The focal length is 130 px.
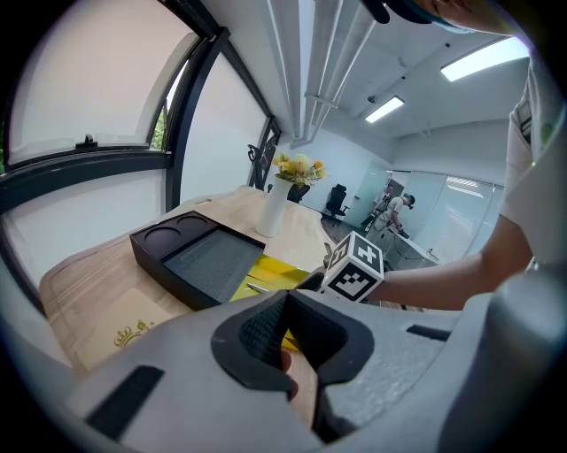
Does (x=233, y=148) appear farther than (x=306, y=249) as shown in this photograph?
Yes

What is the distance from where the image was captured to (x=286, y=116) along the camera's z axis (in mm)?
1816

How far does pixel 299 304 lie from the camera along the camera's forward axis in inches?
3.54

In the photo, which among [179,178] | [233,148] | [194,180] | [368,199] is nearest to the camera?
[179,178]

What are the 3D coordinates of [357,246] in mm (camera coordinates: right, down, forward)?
(109, 32, 183)

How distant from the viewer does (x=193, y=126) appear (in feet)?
2.251

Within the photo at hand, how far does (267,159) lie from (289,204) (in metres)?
2.396

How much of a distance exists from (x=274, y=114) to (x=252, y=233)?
229.3 centimetres

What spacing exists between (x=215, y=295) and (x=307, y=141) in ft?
14.234

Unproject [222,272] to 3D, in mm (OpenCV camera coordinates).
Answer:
(-120, 95, 242)

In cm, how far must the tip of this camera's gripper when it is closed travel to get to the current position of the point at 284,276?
28.4

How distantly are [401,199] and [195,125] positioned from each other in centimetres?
334.4

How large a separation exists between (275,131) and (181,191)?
255.4 centimetres

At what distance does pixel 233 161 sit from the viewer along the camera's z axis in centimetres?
150.2

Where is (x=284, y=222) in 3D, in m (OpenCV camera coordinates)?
(0.004, -0.014, 0.760)

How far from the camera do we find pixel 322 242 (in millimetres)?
690

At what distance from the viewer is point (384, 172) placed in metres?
3.574

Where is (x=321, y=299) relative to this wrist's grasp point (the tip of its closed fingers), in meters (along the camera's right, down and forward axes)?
(0.018, 0.000, -0.023)

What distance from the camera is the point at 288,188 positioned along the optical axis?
482 mm

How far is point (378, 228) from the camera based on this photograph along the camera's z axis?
2.505m

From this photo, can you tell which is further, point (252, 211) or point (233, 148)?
point (233, 148)

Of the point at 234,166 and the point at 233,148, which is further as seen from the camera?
the point at 234,166

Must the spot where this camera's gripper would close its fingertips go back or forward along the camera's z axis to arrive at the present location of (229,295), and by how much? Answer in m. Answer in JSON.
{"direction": "forward", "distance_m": 0.097}

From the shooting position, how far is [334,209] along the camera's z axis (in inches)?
159.56

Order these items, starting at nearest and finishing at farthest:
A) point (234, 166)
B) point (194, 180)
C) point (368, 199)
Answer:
point (194, 180)
point (234, 166)
point (368, 199)

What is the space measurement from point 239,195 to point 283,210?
0.524m

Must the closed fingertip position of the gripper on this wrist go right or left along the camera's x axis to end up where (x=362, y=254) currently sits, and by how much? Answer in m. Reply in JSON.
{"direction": "right", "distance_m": 0.105}
